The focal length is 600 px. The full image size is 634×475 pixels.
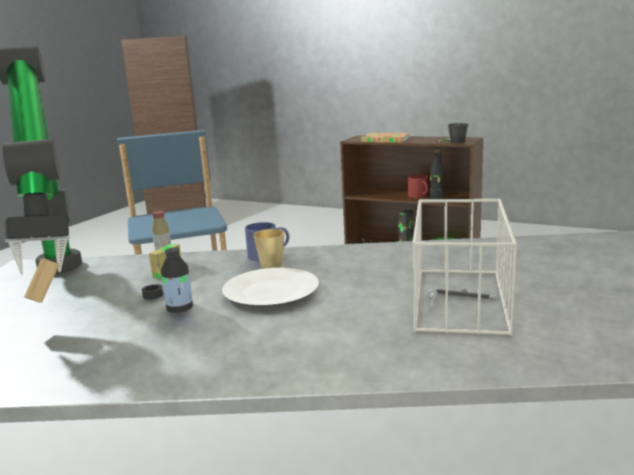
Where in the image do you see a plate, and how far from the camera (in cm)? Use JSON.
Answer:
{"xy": [270, 286], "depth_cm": 138.3}

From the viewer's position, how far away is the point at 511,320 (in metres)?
1.089

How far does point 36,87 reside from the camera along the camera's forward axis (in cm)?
139.1

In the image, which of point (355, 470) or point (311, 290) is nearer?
point (311, 290)

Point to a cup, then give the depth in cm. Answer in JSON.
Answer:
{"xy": [269, 247], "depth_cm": 147.7}

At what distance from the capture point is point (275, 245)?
147.8 centimetres

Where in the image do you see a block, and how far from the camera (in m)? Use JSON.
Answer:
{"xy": [41, 280], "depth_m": 1.222}

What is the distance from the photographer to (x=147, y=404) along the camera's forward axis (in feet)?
3.141

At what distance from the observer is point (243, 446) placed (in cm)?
192.3

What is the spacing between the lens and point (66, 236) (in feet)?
4.166

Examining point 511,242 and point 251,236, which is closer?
point 511,242

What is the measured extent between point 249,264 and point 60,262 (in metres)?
0.466

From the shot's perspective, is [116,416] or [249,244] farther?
[249,244]

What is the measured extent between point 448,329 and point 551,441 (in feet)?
3.279

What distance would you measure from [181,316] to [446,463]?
3.282 feet

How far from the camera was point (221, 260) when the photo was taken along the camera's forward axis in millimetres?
1583

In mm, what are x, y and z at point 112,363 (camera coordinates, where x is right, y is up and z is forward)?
(-370, -229, 1081)

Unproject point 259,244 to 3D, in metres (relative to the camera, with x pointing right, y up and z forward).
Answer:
(-0.143, -0.017, 1.481)

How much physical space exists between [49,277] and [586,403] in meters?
1.752

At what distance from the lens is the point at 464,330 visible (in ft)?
3.654
